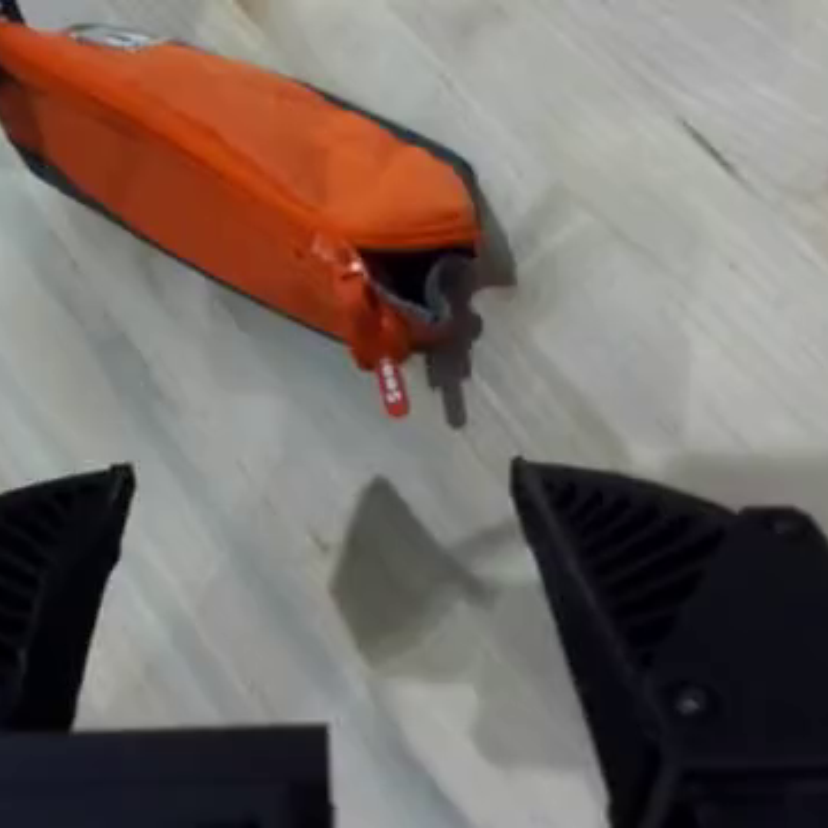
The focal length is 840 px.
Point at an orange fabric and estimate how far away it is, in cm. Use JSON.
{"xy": [242, 171], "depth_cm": 27.6}
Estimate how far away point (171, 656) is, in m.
0.377
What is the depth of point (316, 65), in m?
0.362
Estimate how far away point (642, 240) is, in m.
0.309
